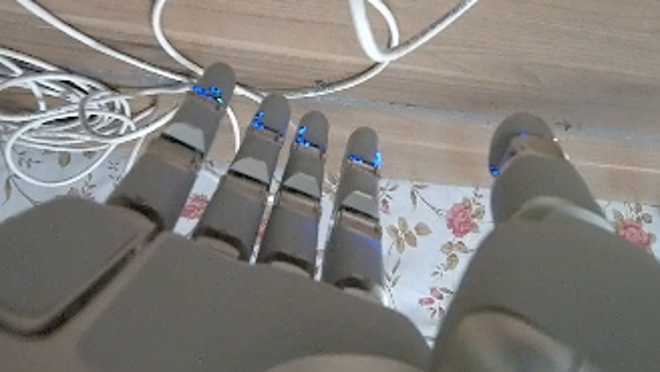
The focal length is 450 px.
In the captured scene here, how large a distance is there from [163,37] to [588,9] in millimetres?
279

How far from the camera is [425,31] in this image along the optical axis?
0.30 m

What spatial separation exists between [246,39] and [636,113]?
1.118ft

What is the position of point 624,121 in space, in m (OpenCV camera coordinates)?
(0.268, -0.055, 0.422)

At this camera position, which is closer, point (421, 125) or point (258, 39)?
point (258, 39)

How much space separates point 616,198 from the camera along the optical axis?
0.71 meters

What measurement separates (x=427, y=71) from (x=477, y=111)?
9.4 cm

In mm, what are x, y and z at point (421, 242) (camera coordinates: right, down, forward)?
(135, 77, 679)

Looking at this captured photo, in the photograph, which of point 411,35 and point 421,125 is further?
point 421,125

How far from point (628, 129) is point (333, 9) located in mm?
329

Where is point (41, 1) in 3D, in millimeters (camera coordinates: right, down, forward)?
(-195, -116, 288)

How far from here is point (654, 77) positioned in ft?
1.11

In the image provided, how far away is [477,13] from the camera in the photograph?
0.28 metres

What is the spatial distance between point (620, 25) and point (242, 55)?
0.833 ft

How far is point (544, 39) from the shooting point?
30.0 cm

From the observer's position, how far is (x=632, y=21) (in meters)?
0.28

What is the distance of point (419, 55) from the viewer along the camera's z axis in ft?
1.07

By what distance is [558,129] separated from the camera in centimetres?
45.1

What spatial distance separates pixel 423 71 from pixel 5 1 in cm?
30.2

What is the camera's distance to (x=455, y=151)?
20.99 inches
